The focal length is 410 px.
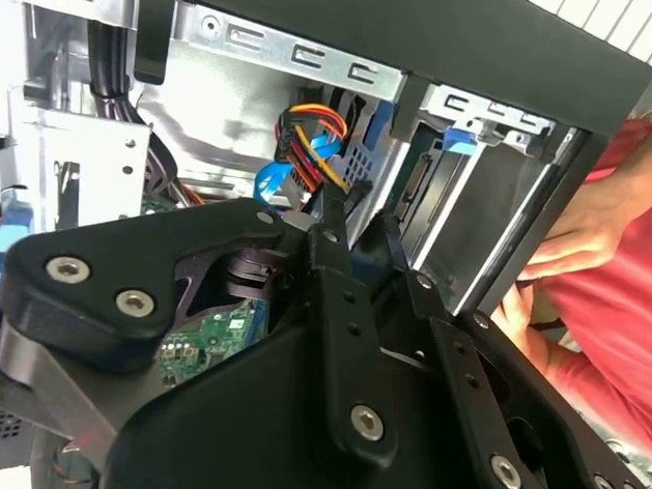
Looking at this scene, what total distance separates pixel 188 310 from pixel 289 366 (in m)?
0.034

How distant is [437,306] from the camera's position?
119 millimetres

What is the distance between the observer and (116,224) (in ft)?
0.271

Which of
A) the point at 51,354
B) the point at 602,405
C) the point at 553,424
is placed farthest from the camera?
the point at 602,405

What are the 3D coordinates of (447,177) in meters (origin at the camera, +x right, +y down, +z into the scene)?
(0.064, -0.035, 0.216)

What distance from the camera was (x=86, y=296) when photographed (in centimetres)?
6.5

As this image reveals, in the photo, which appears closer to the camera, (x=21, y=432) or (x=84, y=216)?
(x=84, y=216)

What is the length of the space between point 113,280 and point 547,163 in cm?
21.3

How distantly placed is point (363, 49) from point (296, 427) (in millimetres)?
124

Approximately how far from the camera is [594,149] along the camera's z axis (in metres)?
0.213

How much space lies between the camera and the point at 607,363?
2.278 ft

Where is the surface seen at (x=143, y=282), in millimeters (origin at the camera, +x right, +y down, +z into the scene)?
(-32, 7, 73)

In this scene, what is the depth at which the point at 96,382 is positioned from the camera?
6.4 centimetres

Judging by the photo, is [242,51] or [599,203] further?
[599,203]

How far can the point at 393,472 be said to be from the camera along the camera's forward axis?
0.209 feet

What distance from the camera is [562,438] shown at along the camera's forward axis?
0.085 meters

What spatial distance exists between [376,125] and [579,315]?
26.32 inches

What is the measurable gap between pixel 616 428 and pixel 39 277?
894mm

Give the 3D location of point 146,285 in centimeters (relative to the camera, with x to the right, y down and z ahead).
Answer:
(-3.2, 0.7, 7.3)

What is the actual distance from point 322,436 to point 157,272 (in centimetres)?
4.2

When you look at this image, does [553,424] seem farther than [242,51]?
No

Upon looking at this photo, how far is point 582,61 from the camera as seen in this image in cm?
17.7

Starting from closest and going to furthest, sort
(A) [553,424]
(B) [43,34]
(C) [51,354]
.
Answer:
1. (C) [51,354]
2. (A) [553,424]
3. (B) [43,34]
